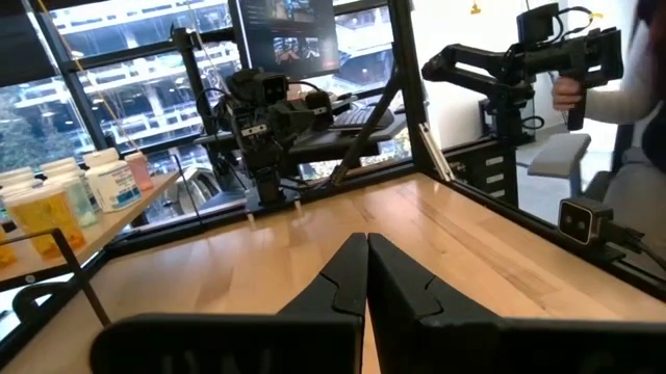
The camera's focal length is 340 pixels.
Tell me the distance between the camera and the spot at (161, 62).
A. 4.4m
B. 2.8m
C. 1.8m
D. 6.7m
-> B
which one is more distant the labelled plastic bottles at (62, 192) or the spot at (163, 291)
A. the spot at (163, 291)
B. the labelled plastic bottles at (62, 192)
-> A
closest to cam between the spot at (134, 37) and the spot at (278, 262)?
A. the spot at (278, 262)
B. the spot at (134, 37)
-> A
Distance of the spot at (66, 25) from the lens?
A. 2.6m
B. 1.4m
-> A
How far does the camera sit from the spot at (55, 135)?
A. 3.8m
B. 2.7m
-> B
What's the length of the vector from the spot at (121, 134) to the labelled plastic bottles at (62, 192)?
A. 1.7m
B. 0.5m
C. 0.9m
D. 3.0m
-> D
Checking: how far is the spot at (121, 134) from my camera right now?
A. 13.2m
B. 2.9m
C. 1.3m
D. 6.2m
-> B
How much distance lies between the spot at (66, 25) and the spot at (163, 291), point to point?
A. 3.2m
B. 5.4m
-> A
